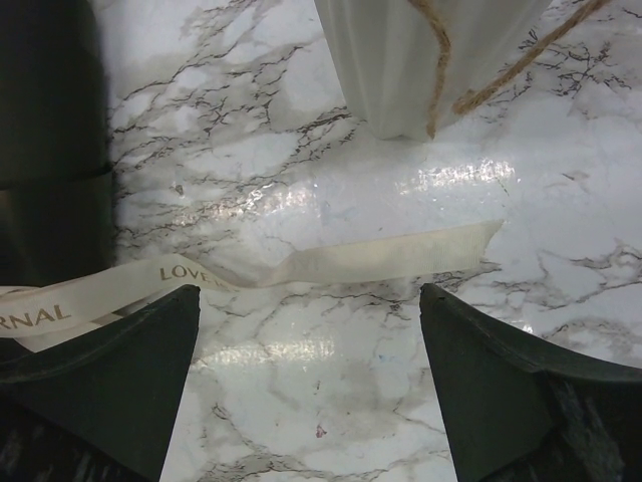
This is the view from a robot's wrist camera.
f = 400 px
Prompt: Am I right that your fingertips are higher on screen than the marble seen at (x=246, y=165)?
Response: no

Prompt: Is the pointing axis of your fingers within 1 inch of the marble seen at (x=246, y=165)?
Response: no

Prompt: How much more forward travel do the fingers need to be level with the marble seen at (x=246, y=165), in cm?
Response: 12.1 centimeters

